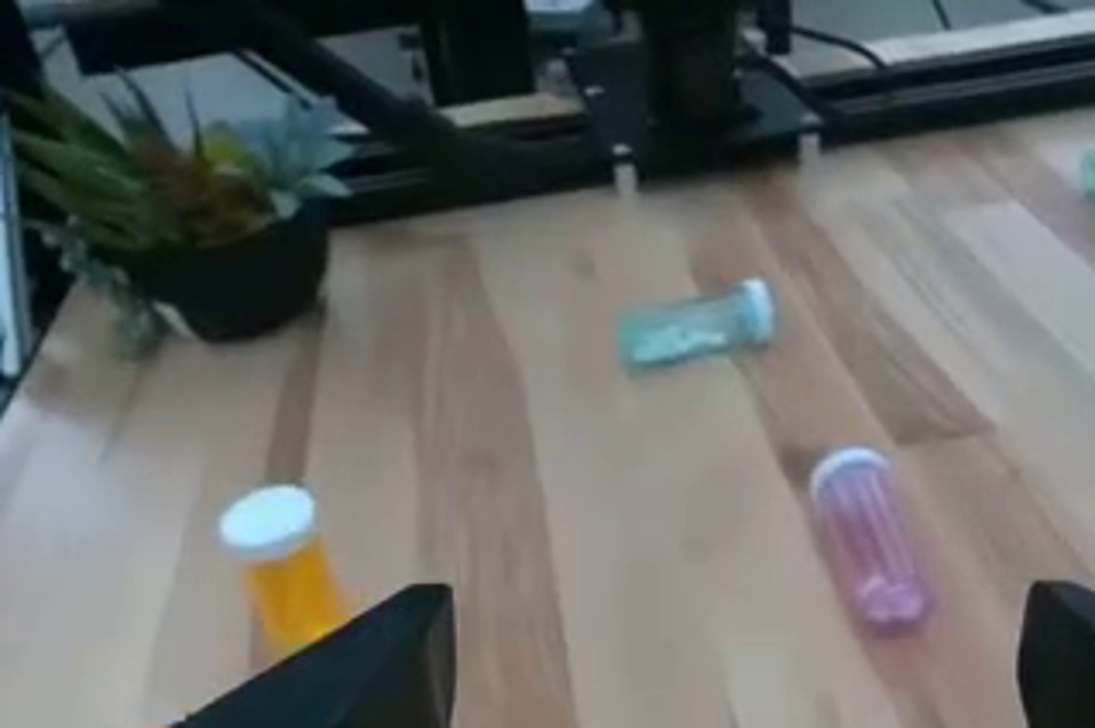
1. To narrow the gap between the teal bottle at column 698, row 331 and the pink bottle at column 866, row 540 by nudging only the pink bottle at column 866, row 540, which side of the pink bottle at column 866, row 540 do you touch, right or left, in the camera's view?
right
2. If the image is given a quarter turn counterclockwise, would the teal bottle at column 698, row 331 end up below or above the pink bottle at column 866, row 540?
below
